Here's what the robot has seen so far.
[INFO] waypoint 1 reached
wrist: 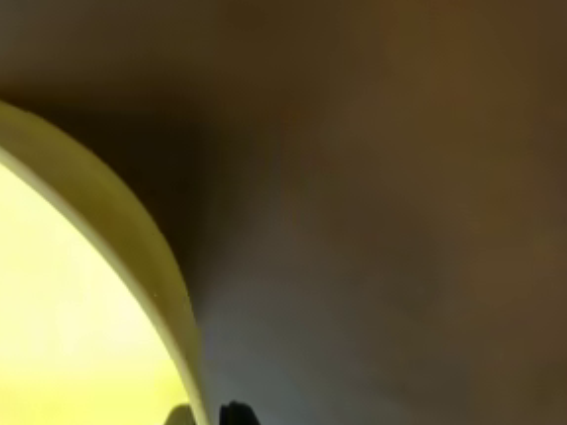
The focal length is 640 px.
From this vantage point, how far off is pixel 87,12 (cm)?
11.6 cm.
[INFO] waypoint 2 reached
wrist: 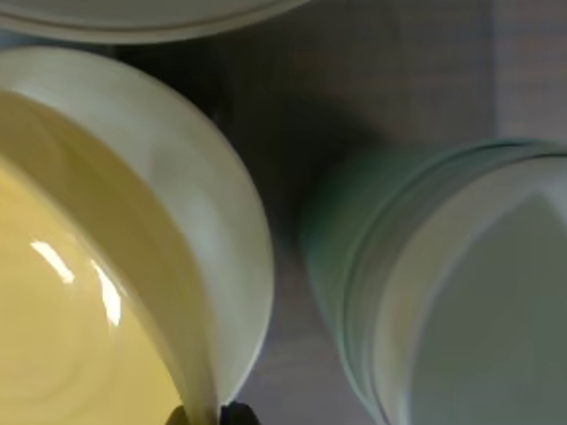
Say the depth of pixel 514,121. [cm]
25.0 cm.
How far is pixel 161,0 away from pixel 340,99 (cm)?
9.8 cm.
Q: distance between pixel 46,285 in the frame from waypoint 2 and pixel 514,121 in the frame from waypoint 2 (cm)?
18.8 cm.
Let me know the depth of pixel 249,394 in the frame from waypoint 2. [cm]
25.0 cm.
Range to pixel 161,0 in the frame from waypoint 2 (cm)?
15.1 cm.
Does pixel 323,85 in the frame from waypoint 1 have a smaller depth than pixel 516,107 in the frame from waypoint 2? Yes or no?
Yes.
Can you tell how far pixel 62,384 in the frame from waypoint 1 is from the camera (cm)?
13.1 cm.
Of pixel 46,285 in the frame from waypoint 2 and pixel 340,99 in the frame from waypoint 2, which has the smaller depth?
Pixel 46,285 in the frame from waypoint 2.
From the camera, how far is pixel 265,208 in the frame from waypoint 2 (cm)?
23.7 cm.
